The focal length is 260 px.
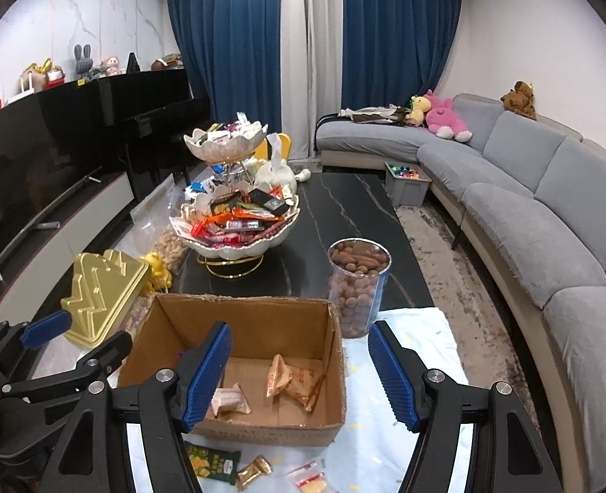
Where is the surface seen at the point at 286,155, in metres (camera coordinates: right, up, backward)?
(-0.082, 0.448, -1.206)

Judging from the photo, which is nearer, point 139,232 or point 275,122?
point 139,232

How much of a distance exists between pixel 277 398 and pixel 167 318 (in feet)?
0.632

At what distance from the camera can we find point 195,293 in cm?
50.0

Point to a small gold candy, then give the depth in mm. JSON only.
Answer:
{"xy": [254, 470], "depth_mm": 227}

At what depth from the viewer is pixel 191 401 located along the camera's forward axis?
72 millimetres

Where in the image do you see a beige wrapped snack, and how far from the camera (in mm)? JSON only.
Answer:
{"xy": [230, 400], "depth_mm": 288}

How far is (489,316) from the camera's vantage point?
0.868m

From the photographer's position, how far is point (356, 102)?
2.198 metres

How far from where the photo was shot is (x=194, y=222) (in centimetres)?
50.8

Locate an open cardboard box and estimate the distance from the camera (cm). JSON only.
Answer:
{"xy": [254, 316], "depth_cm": 30.3}

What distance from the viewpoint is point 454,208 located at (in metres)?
1.197

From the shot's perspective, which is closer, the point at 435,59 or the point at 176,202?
the point at 176,202

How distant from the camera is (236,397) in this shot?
11.71 inches

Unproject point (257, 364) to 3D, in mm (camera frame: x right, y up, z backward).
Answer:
(-71, -184, -364)

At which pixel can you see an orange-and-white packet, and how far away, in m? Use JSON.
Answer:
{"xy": [292, 381], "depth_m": 0.301}

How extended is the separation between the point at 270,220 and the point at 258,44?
2.278m

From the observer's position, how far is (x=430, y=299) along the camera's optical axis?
478 mm

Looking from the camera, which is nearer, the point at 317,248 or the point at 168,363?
the point at 168,363

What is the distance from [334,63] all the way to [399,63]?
2.116ft

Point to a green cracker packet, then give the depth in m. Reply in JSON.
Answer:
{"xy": [212, 462], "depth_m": 0.226}

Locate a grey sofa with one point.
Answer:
[523, 218]

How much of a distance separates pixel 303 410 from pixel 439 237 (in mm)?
1325
